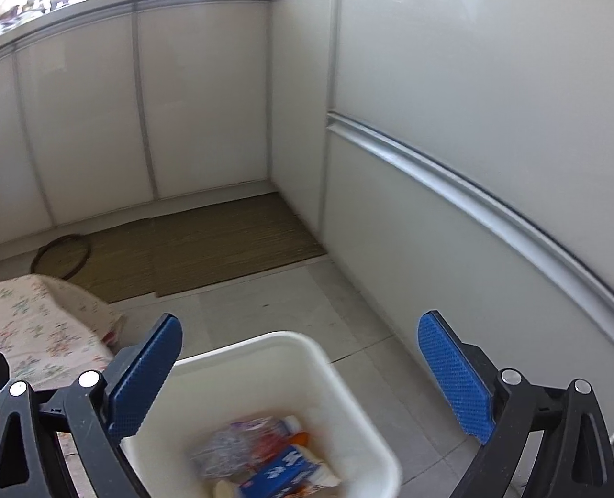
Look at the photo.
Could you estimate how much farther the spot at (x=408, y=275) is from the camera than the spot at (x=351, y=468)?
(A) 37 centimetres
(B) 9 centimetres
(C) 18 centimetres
(C)
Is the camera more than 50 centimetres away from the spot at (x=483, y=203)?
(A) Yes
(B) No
(B)
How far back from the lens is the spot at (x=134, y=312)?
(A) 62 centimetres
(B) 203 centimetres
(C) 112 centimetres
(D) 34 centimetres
(A)
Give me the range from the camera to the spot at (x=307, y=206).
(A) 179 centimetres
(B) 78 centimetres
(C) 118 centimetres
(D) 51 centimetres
(B)
